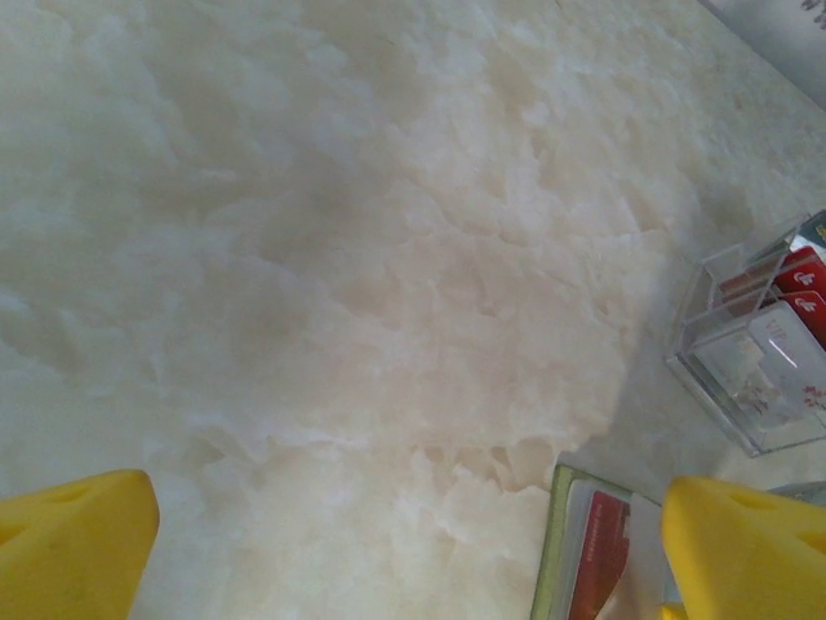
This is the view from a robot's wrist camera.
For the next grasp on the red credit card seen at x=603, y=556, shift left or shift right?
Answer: Going by the photo, right.
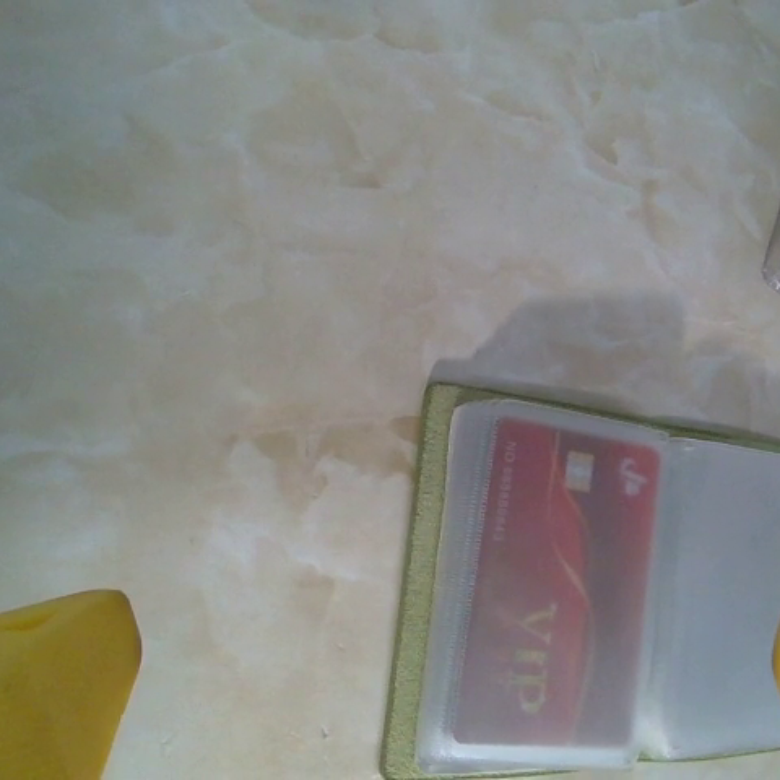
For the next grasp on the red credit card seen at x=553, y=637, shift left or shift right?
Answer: Going by the photo, right.
